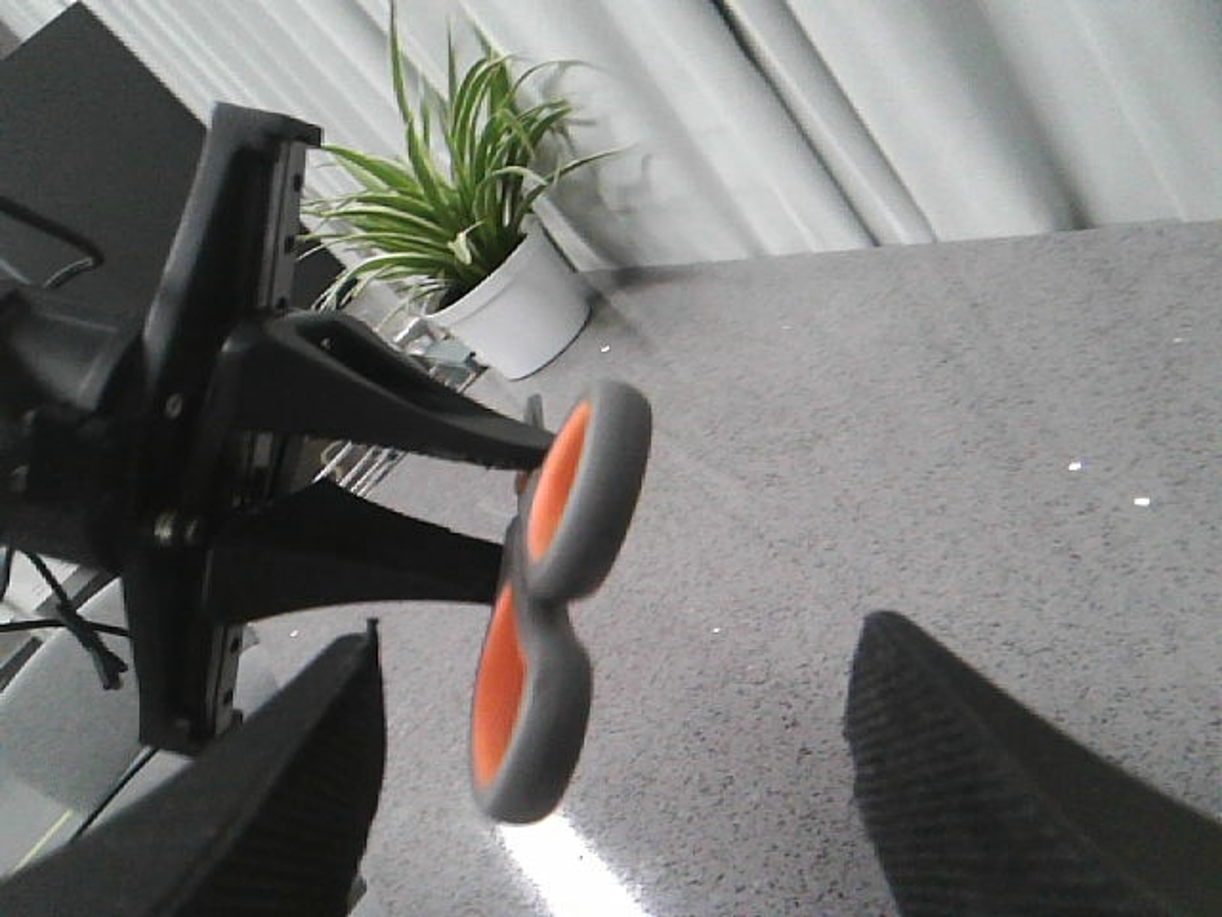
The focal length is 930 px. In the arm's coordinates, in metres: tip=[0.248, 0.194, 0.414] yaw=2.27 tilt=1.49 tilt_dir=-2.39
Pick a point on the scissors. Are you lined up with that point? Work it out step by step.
Scissors: at (566, 533)
Going straight down, the gripper lands: below the picture
Offset right in the picture ≈ -0.008 m
Offset up in the picture ≈ 0.039 m
Picture right, in the arm's axes = (cos(yaw), sin(yaw)) = (cos(2.27), sin(2.27)) = (-0.644, 0.765)
Picture up, in the arm's axes = (-sin(yaw), cos(yaw)) = (-0.765, -0.644)
Move = offset right × picture right + offset up × picture up = -0.008 × (-0.644, 0.765) + 0.039 × (-0.765, -0.644) = (-0.025, -0.031) m
Goal = tip + move = (0.248, 0.194) + (-0.025, -0.031) = (0.223, 0.163) m
Distance to move = √((-0.025)² + (-0.031)²) = 0.040 m
Lined up (within 0.02 m)? 0.040 ≥ 0.02, so no
